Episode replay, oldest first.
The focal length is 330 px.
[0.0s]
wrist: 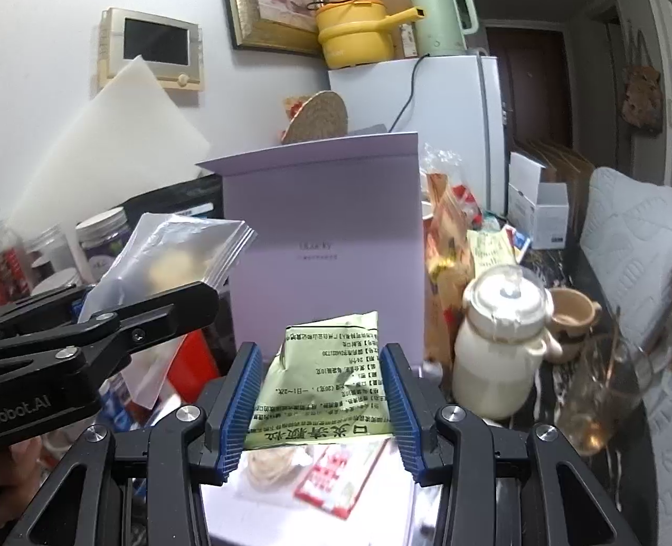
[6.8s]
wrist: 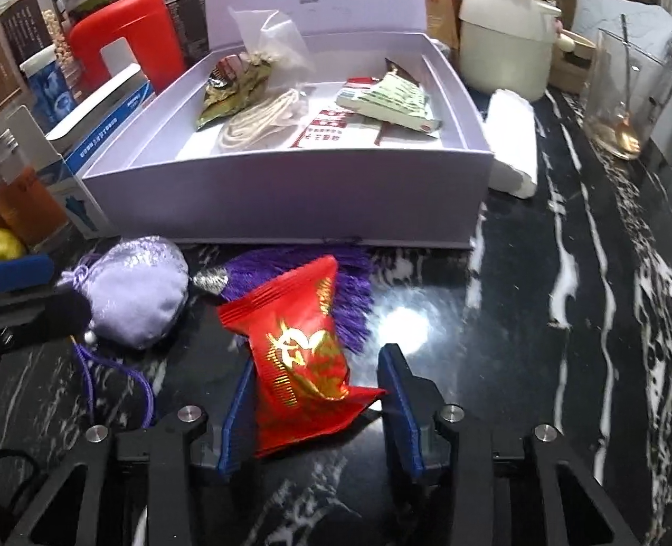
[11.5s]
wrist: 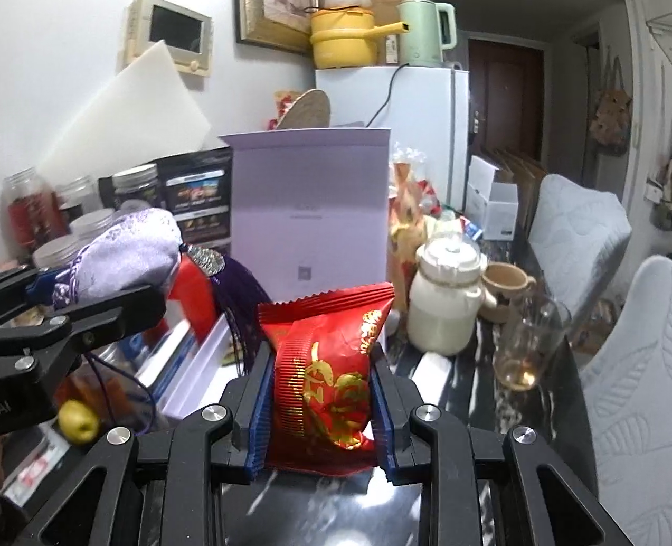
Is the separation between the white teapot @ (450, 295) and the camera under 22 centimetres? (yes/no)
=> no
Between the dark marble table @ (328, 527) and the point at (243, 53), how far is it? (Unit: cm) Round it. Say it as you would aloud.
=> ninety-eight centimetres
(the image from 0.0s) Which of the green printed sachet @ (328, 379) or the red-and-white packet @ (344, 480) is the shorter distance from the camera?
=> the green printed sachet
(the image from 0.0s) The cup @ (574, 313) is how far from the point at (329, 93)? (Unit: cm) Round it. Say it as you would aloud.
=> fifty-six centimetres
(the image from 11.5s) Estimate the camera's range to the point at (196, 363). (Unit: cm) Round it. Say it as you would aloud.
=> thirty-six centimetres
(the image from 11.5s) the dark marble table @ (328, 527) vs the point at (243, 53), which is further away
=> the point at (243, 53)
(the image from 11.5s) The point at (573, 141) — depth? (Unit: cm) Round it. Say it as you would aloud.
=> two hundred thirty-three centimetres
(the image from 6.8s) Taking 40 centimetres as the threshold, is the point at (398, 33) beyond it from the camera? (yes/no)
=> no
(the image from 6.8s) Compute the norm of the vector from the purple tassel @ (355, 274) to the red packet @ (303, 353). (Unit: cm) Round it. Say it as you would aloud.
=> six centimetres
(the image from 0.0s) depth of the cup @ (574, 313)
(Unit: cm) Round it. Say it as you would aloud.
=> thirty-six centimetres
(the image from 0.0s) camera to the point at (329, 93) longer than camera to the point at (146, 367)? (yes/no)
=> yes
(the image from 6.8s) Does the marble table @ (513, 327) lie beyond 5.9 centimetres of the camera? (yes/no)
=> yes
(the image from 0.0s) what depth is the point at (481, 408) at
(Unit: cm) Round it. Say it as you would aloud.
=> thirty centimetres
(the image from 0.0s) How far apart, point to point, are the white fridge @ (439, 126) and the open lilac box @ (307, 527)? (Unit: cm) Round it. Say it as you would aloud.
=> ninety-three centimetres
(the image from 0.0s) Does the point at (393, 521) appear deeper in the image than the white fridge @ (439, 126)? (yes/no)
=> no
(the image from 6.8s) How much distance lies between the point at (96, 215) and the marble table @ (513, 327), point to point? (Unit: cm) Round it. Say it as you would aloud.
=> twenty-six centimetres
